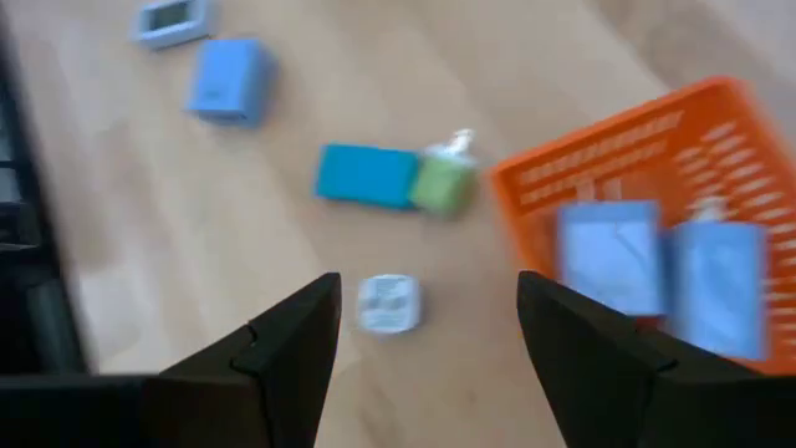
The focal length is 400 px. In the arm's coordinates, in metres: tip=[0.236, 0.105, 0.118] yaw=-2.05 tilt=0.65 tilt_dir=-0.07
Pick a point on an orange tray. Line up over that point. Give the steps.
Orange tray: at (692, 147)
Going straight down, the gripper lands at: (481, 303)
Offset right in the picture ≈ 0.111 m
Offset up in the picture ≈ 0.076 m
Picture right, in the arm's axes = (cos(yaw), sin(yaw)) = (cos(-2.05), sin(-2.05)) = (-0.461, -0.887)
Picture up, in the arm's axes = (-sin(yaw), cos(yaw)) = (0.887, -0.461)
Move = offset right * picture right + offset up * picture up = 0.111 * (-0.461, -0.887) + 0.076 * (0.887, -0.461) = (0.016, -0.133) m
Goal = tip + move = (0.236, 0.105) + (0.016, -0.133) = (0.252, -0.028) m
Length of the move = sqrt(0.016^2 + (-0.133)^2) = 0.134 m
Lined up to begin with (within 0.02 m)? 0.134 >= 0.02, so no
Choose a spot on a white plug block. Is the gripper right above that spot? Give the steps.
White plug block: at (388, 305)
Going straight down, the gripper lands at: (481, 303)
Offset right in the picture ≈ -0.045 m
Offset up in the picture ≈ -0.002 m
Picture right, in the arm's axes = (cos(yaw), sin(yaw)) = (cos(-2.05), sin(-2.05)) = (-0.461, -0.887)
Picture up, in the arm's axes = (-sin(yaw), cos(yaw)) = (0.887, -0.461)
Move = offset right * picture right + offset up * picture up = -0.045 * (-0.461, -0.887) + (-0.002) * (0.887, -0.461) = (0.019, 0.041) m
Goal = tip + move = (0.236, 0.105) + (0.019, 0.041) = (0.255, 0.146) m
Length of the move = sqrt(0.019^2 + 0.041^2) = 0.045 m
Lined up (within 0.02 m)? 0.045 >= 0.02, so no
